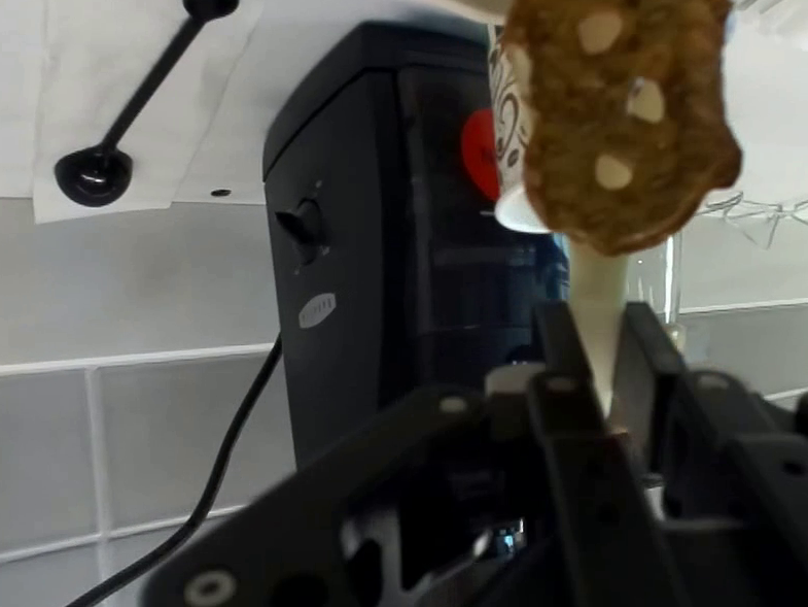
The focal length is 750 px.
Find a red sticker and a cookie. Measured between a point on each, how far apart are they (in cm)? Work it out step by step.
Red sticker: at (476, 133), depth: about 34.2 cm
Cookie: at (613, 35), depth: about 13.2 cm
Gap across the image: about 2.9 cm
Depth gap = 34.2 - 13.2 = 21.0 cm
Straight-line distance = sqrt(gap across the image^2 + depth gap^2) = sqrt(2.9^2 + 21.0^2) = 21.2 cm
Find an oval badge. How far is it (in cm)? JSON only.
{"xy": [320, 306], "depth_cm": 36.5}
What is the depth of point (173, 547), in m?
0.391
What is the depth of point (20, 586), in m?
0.411
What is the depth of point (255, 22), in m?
0.329
